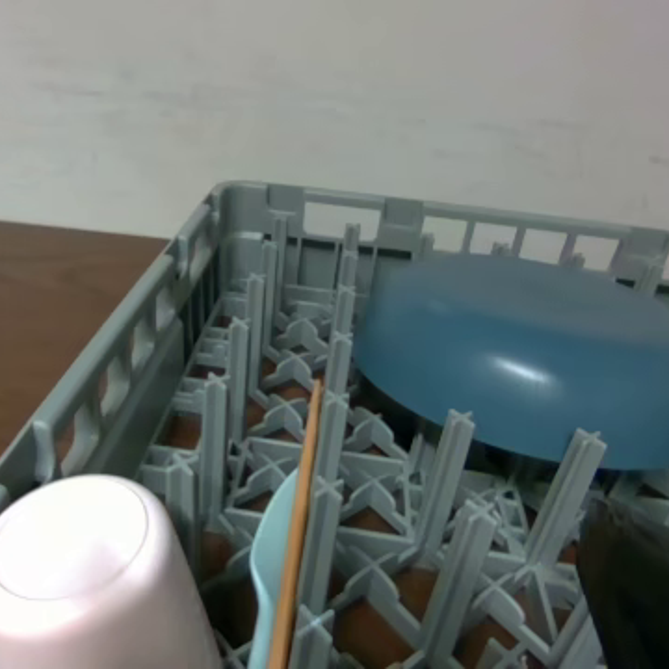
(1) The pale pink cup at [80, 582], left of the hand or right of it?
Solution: left
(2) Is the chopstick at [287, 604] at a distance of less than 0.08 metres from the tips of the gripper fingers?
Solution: no
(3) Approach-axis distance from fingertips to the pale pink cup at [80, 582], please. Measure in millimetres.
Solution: 43 millimetres
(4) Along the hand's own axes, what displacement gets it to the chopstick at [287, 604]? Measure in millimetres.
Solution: right 5 millimetres / down 109 millimetres / forward 85 millimetres
